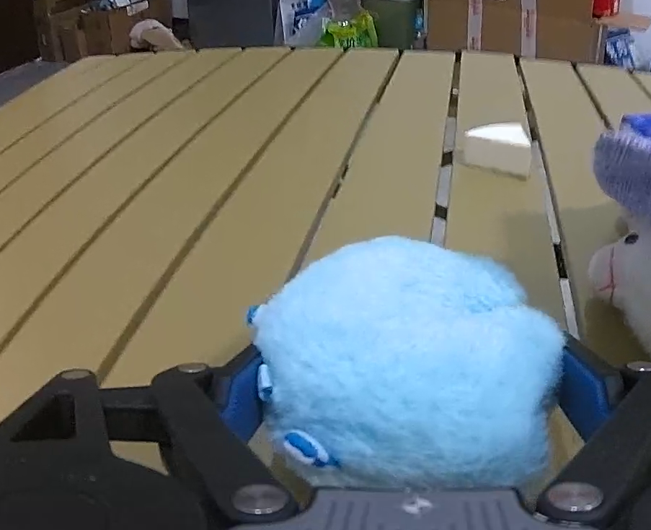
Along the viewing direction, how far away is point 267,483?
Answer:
6.8 cm.
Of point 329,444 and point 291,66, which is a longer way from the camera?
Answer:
Point 291,66.
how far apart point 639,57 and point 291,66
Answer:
168.1 cm.
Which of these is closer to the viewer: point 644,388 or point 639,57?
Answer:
Point 644,388.
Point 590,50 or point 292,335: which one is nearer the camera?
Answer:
Point 292,335.
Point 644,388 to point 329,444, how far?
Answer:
6.7 cm.
